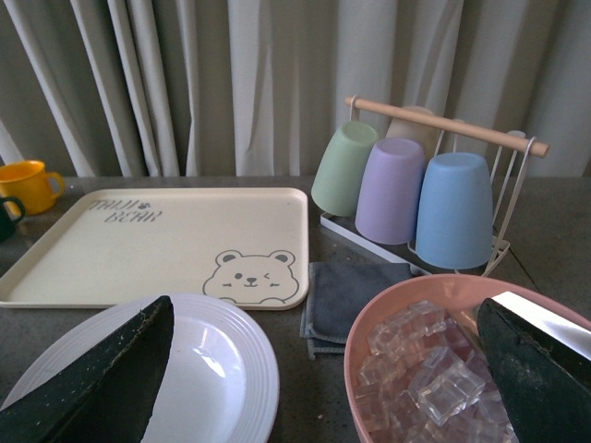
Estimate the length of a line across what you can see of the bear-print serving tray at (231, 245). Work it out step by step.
Physical size ~ 38.3 cm
Opposite edges: (29, 249), (307, 249)
Apparent size = 307 - 29 = 278 px
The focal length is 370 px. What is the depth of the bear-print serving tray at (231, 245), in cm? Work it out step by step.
Distance from the camera = focal length * physical size / apparent size = 370 * 38.3 / 278 = 51.0 cm
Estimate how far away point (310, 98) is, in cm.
62.7
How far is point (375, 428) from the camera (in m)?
0.233
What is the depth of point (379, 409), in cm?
24.5
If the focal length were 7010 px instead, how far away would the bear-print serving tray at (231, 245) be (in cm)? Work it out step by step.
Distance from the camera = focal length * physical size / apparent size = 7010 * 38.3 / 278 = 965.8 cm
